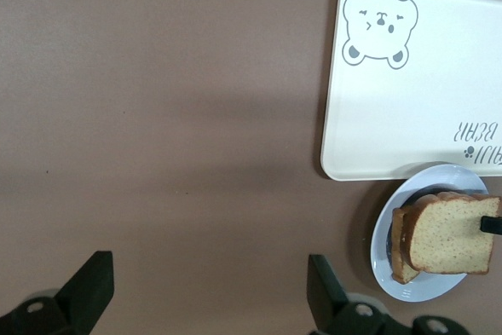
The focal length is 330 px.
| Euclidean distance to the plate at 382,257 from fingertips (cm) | 40.0 |
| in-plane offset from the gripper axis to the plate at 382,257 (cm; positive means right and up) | [22.8, -12.7] |
